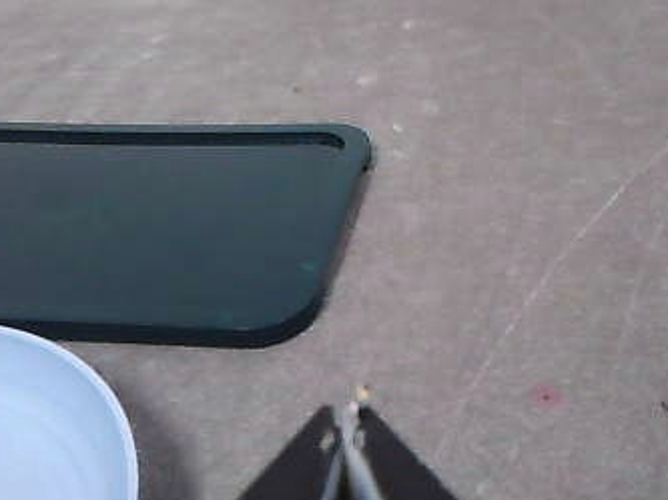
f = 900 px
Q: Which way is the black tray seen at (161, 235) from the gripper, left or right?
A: Left
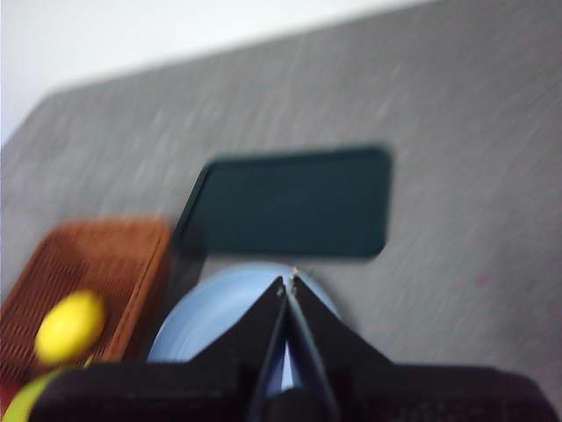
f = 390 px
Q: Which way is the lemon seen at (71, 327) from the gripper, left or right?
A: Left
